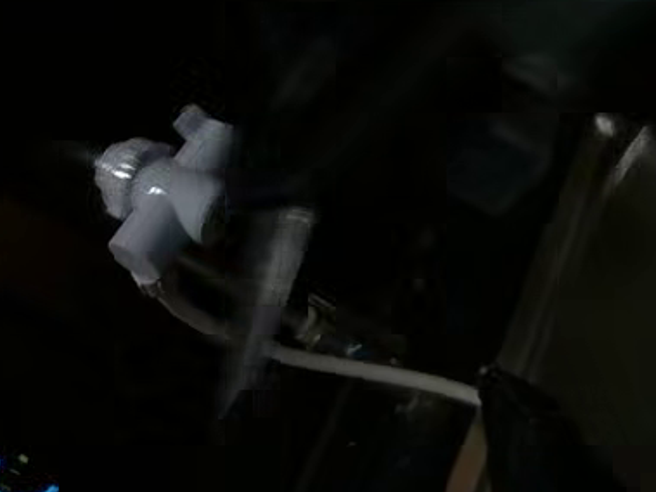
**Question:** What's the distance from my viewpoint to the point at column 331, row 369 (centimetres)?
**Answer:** About 44.5 centimetres

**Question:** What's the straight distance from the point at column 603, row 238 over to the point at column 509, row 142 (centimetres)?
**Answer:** About 12.2 centimetres

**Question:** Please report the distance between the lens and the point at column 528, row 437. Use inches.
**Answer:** About 3.2 inches

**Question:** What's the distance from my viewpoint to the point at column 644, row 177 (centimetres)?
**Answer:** About 52.3 centimetres

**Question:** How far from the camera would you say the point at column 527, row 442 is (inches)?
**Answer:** About 3.2 inches

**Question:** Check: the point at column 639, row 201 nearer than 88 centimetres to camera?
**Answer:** Yes

